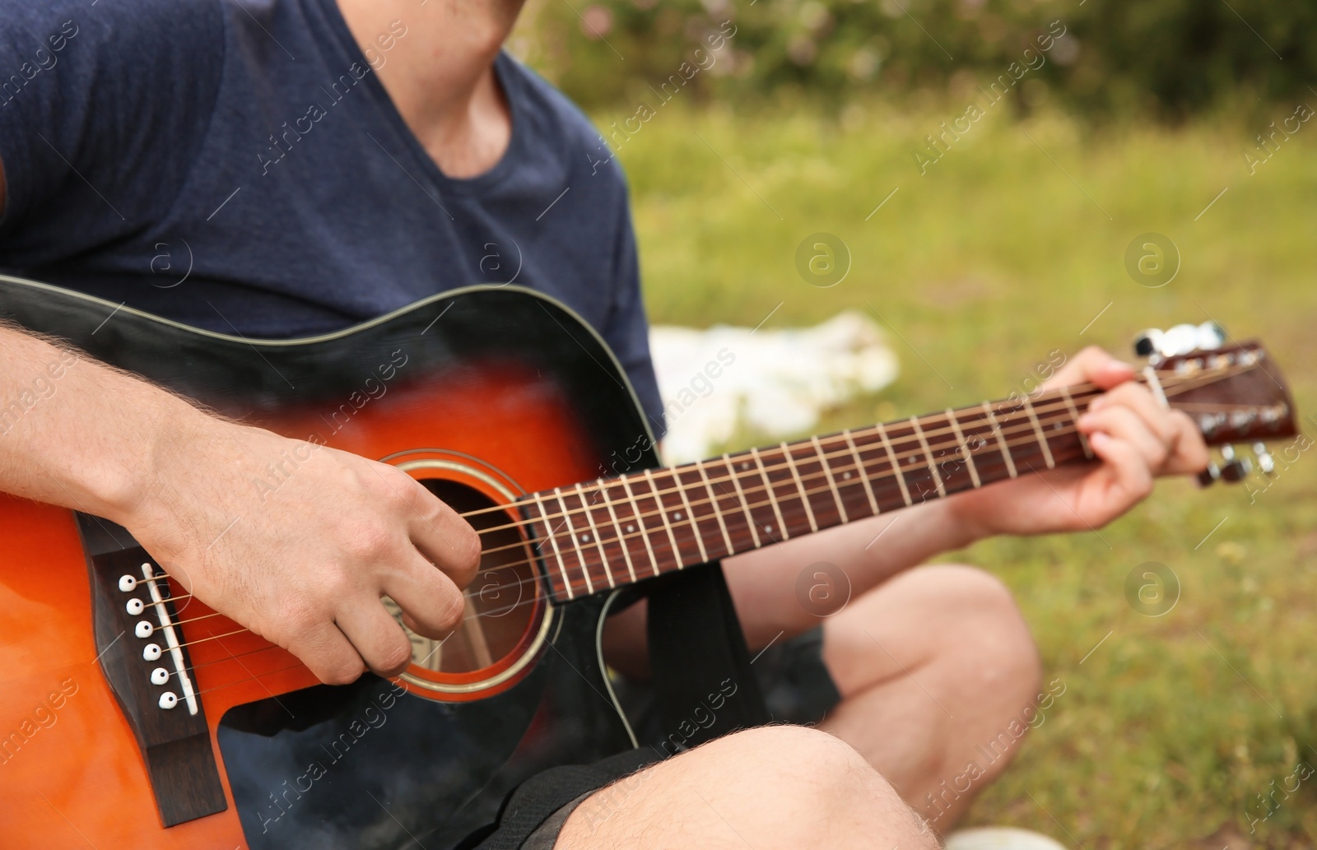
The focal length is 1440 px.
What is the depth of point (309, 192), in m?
0.852
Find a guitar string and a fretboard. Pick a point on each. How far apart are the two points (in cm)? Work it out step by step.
Guitar string: at (695, 528), depth ≈ 81.2 cm
Fretboard: at (790, 489), depth ≈ 84.9 cm
Offset across the image ≈ 6.1 cm
Depth offset = 84.9 - 81.2 = 3.7 cm
Total distance = √(offset across the image² + depth offset²) = √(6.1² + 3.7²) = 7.1 cm
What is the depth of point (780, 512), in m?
0.842
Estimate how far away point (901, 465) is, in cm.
88.4
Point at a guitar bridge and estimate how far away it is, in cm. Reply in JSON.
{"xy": [149, 671], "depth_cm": 69.4}
